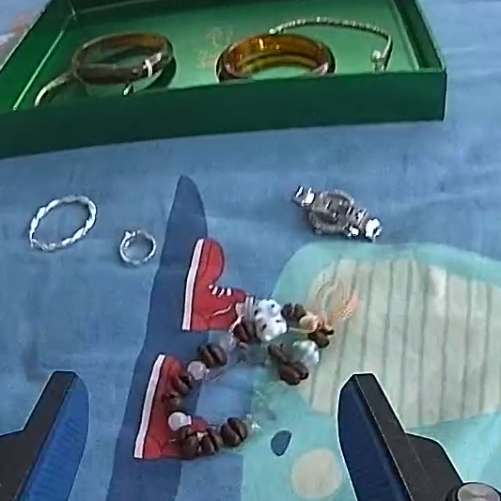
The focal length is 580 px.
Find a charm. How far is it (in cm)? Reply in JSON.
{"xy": [332, 212], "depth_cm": 27.3}
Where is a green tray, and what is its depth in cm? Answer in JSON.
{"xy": [201, 5], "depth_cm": 47.4}
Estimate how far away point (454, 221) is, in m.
0.26
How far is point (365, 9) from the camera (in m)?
0.42
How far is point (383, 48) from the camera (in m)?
0.38
